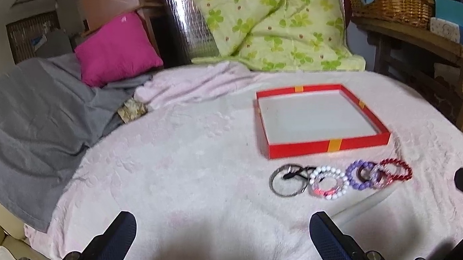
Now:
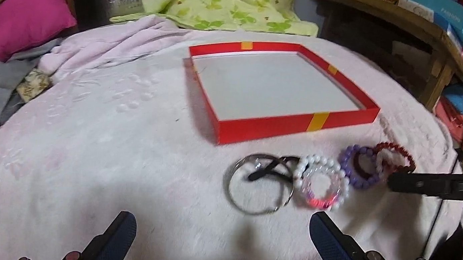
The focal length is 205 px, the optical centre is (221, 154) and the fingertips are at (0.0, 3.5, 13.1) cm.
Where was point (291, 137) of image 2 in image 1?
[316, 155]
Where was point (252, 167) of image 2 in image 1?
[286, 172]
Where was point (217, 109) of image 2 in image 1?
[269, 136]
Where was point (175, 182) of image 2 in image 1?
[242, 177]
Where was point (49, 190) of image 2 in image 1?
[160, 179]
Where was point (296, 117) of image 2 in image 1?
[321, 142]
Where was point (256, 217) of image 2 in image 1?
[285, 198]
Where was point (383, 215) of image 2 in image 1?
[368, 206]
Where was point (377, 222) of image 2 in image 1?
[363, 210]
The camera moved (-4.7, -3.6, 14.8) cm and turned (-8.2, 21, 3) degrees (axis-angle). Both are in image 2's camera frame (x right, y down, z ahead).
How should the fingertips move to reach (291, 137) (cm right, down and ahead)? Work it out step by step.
In image 1: (316, 155)
Lens distortion: too large to triangulate
Depth by eye ≈ 23.6 cm
Right of the camera ≈ 8.4 cm
Down from the camera ≈ -2.1 cm
Offset = (right, down, depth) − fingertips = (8.4, -2.1, 23.6) − (0.0, 3.5, 13.1) = (8.4, -5.6, 10.5) cm
Is that point where the fingertips would close? no
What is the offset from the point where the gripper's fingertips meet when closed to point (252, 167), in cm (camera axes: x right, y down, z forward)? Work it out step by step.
In image 1: (286, 172)
Lens distortion: too large to triangulate
Depth by eye ≈ 20.8 cm
Right of the camera = (x − centre x) × depth ÷ focal length = (252 − 221) × 20.8 ÷ 205 = 3.1 cm
Down from the camera = (y − centre y) × depth ÷ focal length = (167 − 154) × 20.8 ÷ 205 = 1.3 cm
Offset = (right, down, depth) − fingertips = (3.1, 1.3, 20.8) − (0.0, 3.5, 13.1) = (3.1, -2.2, 7.7) cm
Is that point where the fingertips would close? no
